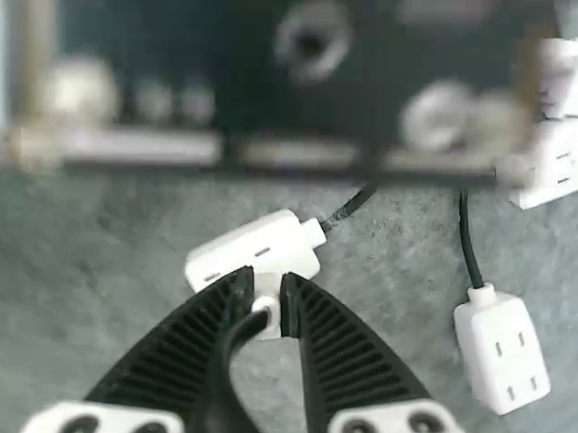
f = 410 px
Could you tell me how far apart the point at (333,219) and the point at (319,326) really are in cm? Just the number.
8.4
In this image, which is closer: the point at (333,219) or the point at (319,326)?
point at (319,326)
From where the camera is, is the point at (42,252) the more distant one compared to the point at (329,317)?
yes
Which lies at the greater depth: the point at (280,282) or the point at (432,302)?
point at (432,302)
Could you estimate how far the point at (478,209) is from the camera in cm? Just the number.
19.5
